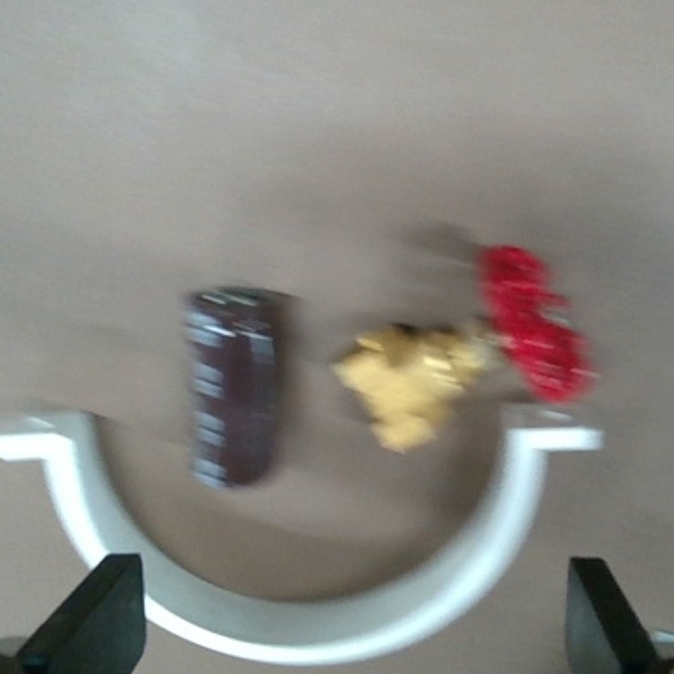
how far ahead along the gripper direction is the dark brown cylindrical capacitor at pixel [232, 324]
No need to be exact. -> around 0.06 meters
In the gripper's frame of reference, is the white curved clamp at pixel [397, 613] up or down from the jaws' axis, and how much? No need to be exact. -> down 0.05 meters
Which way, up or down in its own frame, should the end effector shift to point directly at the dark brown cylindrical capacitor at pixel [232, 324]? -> up
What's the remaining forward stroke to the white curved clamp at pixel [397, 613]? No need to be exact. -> around 0.09 meters
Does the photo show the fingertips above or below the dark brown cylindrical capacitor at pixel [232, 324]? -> below
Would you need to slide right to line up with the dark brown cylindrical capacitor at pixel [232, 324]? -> no
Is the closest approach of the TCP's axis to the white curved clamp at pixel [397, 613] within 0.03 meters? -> no
